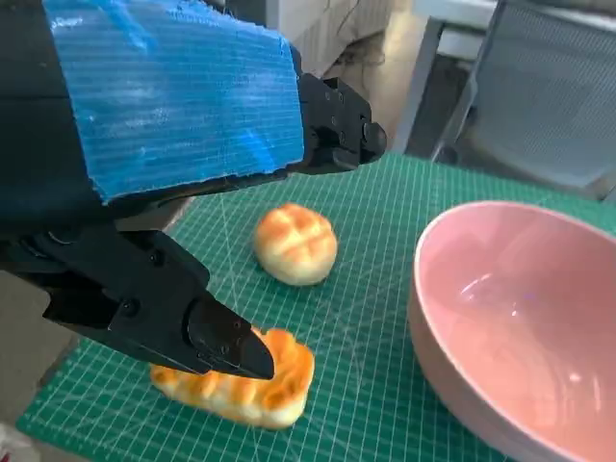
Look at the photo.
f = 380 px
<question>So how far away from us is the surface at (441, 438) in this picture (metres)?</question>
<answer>0.261 m</answer>
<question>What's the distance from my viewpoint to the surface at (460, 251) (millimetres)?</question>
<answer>318 mm</answer>
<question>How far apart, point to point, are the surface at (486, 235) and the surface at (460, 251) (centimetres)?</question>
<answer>2.7 cm</answer>
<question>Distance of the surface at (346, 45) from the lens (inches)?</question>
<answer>93.8 in</answer>
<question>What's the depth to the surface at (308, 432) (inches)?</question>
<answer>10.0 in</answer>
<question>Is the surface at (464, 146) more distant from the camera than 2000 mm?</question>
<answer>No</answer>
